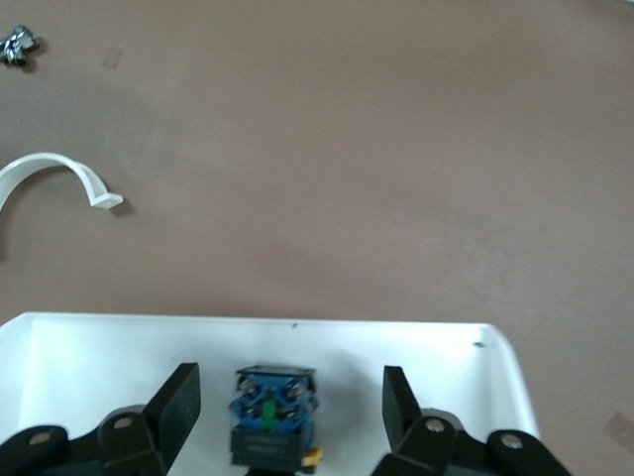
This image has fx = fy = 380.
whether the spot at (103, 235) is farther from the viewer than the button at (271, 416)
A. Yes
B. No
A. Yes
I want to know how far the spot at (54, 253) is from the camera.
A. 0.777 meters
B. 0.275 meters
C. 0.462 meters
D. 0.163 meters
C. 0.462 meters
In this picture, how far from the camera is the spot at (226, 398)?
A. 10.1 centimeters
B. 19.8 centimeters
B. 19.8 centimeters
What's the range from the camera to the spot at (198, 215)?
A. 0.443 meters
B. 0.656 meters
A. 0.443 meters
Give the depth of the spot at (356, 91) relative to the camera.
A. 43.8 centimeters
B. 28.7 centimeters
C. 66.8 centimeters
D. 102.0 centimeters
A. 43.8 centimeters
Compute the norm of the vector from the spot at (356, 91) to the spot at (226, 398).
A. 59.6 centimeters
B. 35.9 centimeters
B. 35.9 centimeters
